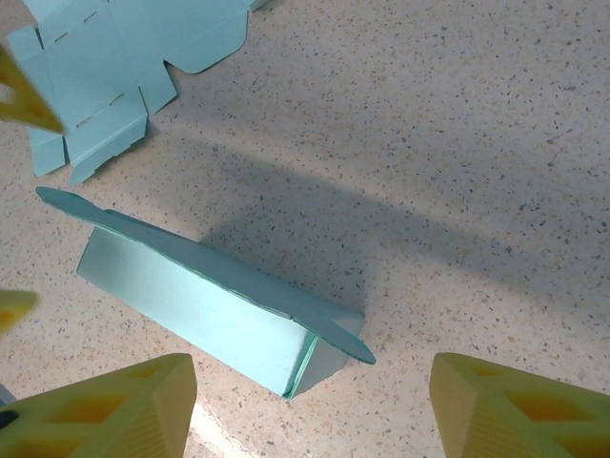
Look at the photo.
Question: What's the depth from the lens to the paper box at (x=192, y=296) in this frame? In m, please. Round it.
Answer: 0.19 meters.

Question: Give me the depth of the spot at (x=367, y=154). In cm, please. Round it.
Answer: 30 centimeters.

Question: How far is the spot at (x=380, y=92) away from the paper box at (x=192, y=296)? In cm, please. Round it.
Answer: 23 centimeters.

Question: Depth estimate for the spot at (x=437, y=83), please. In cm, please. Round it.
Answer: 30 centimeters.

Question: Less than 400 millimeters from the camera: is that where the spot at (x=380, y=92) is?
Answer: Yes.

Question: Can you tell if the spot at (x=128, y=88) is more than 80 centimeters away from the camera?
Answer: No.

